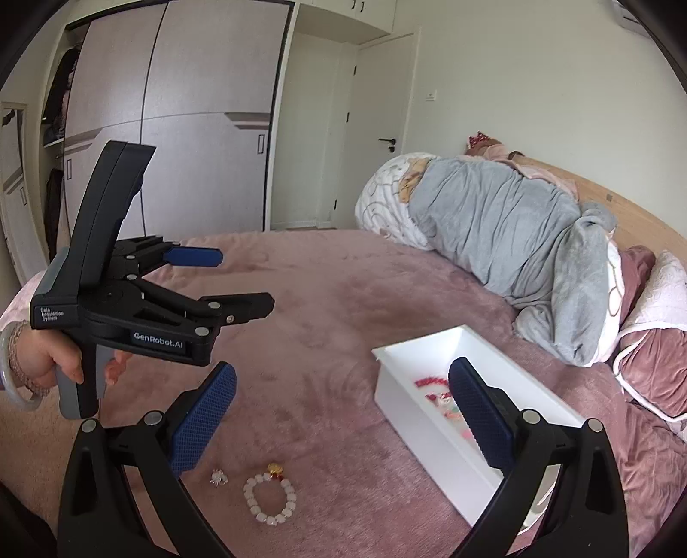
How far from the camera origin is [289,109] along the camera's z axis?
2.019 metres

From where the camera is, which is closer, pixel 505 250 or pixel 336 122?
pixel 505 250

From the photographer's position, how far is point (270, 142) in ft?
5.349

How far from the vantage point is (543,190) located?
0.643 meters

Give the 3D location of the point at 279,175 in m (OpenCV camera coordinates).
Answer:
(-0.611, -1.058, 2.328)

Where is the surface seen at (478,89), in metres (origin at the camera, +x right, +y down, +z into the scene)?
(0.830, -1.195, 1.118)

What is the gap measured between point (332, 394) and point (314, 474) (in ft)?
0.447

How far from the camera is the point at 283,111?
2.002 meters

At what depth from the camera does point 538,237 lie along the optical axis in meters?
0.620

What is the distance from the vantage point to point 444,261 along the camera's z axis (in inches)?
37.00

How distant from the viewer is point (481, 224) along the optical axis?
0.754 meters

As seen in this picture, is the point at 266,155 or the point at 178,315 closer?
the point at 178,315

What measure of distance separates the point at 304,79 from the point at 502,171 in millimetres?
2141

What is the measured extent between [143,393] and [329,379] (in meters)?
0.302

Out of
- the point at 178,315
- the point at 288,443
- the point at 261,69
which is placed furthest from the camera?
the point at 261,69

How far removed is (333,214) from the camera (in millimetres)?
2796

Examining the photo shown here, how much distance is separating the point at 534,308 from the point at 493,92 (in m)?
1.341

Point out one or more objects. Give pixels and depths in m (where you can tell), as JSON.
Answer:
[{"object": "mauve-pink bedspread", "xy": [326, 308], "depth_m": 0.581}, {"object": "white tray", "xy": [433, 425], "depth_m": 0.240}, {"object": "white bead bracelet", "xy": [269, 499]}]
